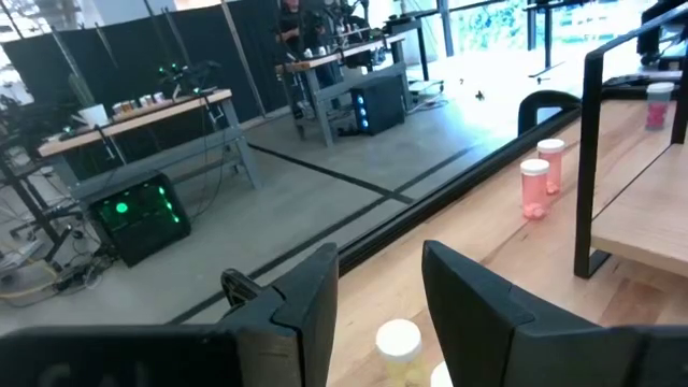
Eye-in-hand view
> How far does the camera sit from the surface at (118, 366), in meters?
0.036
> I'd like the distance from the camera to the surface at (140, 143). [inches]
91.5
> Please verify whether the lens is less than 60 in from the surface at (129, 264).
No.
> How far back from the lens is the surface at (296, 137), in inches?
139.3
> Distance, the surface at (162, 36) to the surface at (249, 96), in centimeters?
97.9
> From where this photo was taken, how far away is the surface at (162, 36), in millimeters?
3028
